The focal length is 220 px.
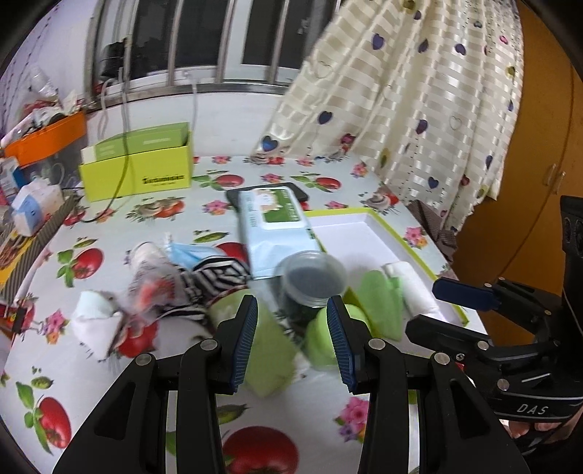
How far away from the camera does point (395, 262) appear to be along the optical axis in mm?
321

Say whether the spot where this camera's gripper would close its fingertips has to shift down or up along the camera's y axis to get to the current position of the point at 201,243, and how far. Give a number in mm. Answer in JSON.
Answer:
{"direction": "up", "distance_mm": 37}

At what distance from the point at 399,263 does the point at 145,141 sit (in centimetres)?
51.3

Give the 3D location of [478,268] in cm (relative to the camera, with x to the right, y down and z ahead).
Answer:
(87.7, 11.1, 76.2)

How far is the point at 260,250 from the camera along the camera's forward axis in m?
0.260

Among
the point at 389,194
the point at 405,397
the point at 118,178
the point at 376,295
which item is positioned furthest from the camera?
the point at 389,194

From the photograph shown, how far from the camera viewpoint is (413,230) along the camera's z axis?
1.348 ft

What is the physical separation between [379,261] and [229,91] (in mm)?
547

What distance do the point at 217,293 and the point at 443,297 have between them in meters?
0.218

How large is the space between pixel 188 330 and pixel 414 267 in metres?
0.333

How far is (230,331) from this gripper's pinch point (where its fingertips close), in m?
0.050

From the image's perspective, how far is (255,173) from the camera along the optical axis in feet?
1.779

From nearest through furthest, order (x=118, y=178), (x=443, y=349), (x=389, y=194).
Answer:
1. (x=443, y=349)
2. (x=118, y=178)
3. (x=389, y=194)

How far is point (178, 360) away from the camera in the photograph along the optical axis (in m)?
0.071

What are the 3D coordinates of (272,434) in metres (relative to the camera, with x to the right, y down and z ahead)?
(-0.016, 0.172, 0.149)

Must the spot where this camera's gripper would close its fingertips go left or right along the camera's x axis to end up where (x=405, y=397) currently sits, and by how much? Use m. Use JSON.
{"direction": "right", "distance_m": 0.035}

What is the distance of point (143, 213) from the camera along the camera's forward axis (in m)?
0.354

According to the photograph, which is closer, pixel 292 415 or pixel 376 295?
pixel 292 415

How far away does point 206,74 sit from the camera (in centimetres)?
47.5

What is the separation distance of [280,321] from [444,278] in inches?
7.03

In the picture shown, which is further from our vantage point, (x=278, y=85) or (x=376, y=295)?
(x=278, y=85)

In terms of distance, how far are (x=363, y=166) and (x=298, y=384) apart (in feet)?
1.769

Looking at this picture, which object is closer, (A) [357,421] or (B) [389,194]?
(A) [357,421]

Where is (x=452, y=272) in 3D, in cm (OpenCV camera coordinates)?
(29.8, 5.1, 32.9)

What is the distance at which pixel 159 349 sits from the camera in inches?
6.59

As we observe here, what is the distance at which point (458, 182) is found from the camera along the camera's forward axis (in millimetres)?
693

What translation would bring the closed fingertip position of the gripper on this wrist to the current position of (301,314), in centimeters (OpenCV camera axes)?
(1.3, 3.7, 9.6)
